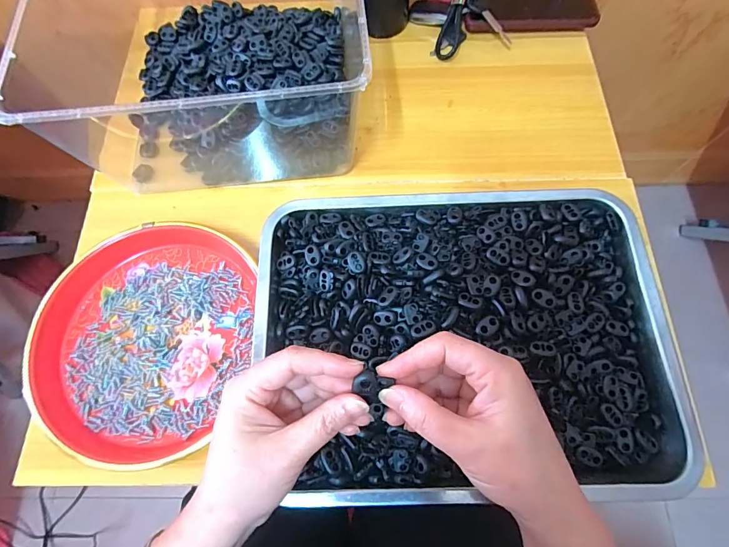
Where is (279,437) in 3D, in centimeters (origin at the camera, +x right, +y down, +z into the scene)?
(-4.8, 9.1, 22.1)

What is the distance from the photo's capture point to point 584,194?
1.307ft

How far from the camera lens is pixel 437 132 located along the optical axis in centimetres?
47.9

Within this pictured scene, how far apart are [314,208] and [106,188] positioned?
25.8 cm

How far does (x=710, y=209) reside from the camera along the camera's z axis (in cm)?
131.0

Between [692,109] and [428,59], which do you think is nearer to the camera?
[428,59]

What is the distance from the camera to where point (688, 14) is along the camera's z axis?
2.141ft

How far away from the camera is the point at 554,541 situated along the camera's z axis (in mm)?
204

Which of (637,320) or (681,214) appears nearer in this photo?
(637,320)

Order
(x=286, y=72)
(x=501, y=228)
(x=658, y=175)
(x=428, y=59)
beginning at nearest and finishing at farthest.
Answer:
(x=501, y=228), (x=286, y=72), (x=428, y=59), (x=658, y=175)

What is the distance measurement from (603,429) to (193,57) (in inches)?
24.03

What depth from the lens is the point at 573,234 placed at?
1.260ft

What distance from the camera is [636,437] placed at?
333mm

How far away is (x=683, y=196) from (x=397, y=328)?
3.792 feet

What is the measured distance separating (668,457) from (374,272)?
0.285m

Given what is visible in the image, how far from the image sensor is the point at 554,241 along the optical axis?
0.367 meters

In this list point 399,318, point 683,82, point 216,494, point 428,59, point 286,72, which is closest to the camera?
point 216,494

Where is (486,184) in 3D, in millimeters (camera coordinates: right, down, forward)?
(138, -101, 446)

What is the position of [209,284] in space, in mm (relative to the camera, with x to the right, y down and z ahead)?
(-157, 11, 401)

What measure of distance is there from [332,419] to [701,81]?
99.5cm

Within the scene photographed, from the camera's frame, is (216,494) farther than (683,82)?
No

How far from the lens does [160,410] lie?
359 millimetres

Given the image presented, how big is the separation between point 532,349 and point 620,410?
0.093m
